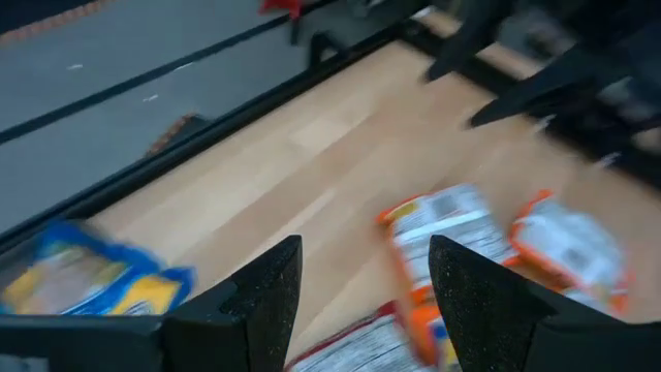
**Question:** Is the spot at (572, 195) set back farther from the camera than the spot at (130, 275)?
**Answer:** yes

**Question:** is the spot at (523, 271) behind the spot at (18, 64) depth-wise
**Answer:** no

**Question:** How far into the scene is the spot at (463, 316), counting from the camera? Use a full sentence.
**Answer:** The estimated depth of the spot at (463, 316) from the camera is 8cm.

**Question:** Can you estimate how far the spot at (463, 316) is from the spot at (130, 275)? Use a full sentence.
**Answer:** The Euclidean distance from the spot at (130, 275) to the spot at (463, 316) measures 23cm.

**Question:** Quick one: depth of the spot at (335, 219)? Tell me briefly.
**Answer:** The spot at (335, 219) is at a depth of 39cm.

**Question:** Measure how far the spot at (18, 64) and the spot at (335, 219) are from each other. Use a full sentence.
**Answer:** Going straight from the spot at (18, 64) to the spot at (335, 219) covers 204cm.

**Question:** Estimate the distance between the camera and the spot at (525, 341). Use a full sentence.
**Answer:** The range from the camera to the spot at (525, 341) is 6cm.

